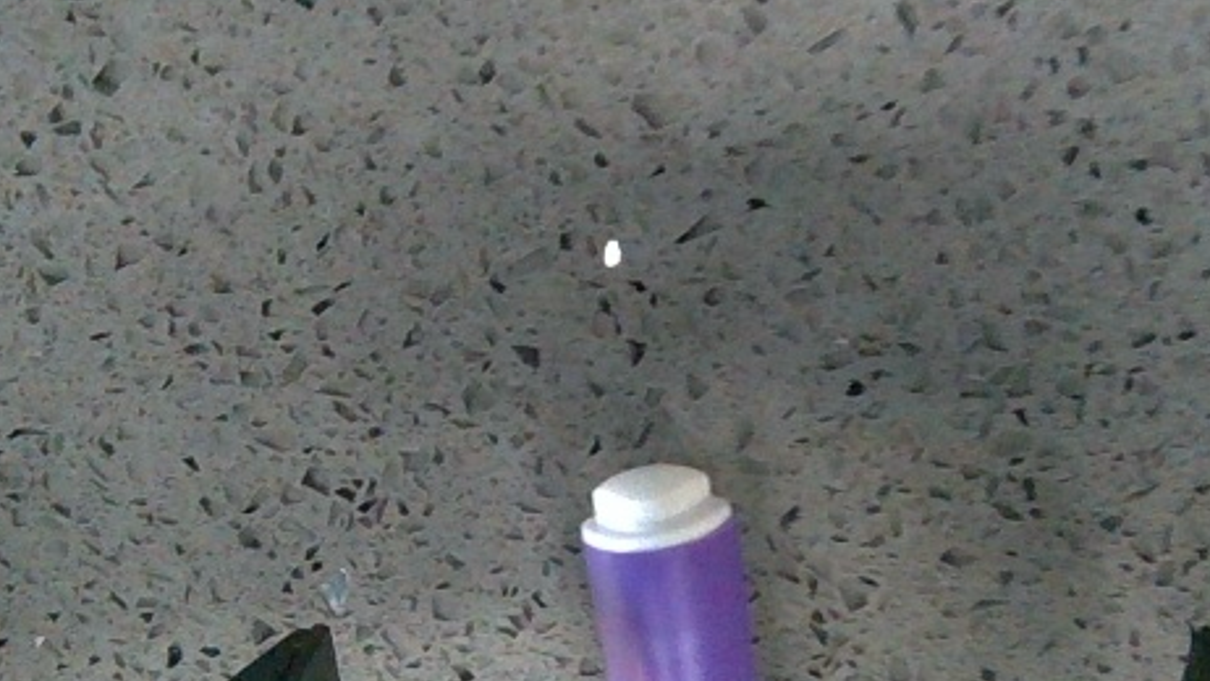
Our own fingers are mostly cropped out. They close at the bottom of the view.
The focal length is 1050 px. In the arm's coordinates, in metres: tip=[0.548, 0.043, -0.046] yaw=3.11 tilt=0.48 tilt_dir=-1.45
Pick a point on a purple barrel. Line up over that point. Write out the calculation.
Purple barrel: at (663, 546)
Spot straight below the gripper: (739, 662)
Offset right in the image ≈ -0.008 m
Offset up in the image ≈ 0.012 m
Image right, in the arm's axes = (cos(yaw), sin(yaw)) = (cos(3.11), sin(3.11)) = (-1.000, 0.032)
Image up, in the arm's axes = (-sin(yaw), cos(yaw)) = (-0.032, -1.000)
Move = offset right * image right + offset up * image up = -0.008 * (-1.000, 0.032) + 0.012 * (-0.032, -1.000) = (0.008, -0.012) m
Target = tip + move = (0.548, 0.043) + (0.008, -0.012) = (0.556, 0.031) m
Length of the move = sqrt(0.008^2 + (-0.012)^2) = 0.014 m
Already lined up (within 0.02 m)? 0.014 < 0.02, so yes
